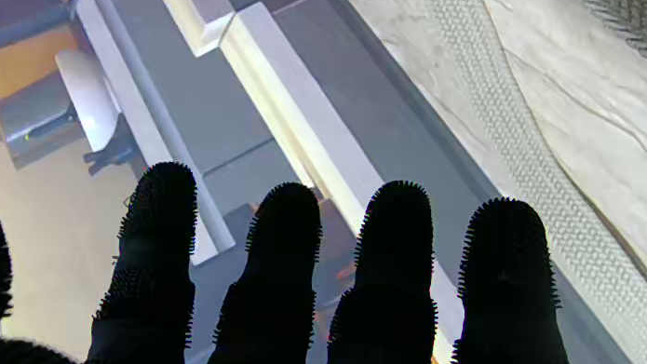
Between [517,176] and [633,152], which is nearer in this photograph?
[633,152]

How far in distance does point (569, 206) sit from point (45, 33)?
0.574 meters

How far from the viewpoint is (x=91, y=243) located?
1.584ft

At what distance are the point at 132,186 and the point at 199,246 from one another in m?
0.099

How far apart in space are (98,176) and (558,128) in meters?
0.415

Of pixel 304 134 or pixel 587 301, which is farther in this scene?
pixel 304 134

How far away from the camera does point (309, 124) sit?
1.747 feet

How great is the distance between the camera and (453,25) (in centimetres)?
34.3

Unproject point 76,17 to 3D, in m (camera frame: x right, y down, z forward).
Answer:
(-0.303, -0.203, 0.578)

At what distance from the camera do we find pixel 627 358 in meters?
0.467

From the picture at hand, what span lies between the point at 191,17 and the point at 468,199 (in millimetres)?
362

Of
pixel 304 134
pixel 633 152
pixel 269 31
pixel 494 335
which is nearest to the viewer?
pixel 494 335

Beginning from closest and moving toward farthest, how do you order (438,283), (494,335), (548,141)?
(494,335)
(548,141)
(438,283)

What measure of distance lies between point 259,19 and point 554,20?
1.176ft

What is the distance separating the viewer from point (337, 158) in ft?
1.705

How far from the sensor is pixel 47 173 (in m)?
0.508

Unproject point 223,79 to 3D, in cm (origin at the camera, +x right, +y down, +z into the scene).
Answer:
(-11.1, -11.3, 55.0)

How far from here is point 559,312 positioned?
484mm

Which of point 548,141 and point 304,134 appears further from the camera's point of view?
point 304,134

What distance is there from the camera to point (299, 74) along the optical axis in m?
0.553

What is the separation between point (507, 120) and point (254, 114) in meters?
0.256

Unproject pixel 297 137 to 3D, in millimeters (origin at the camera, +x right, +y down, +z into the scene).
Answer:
(-29, -46, 527)

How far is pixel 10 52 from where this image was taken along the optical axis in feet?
1.842
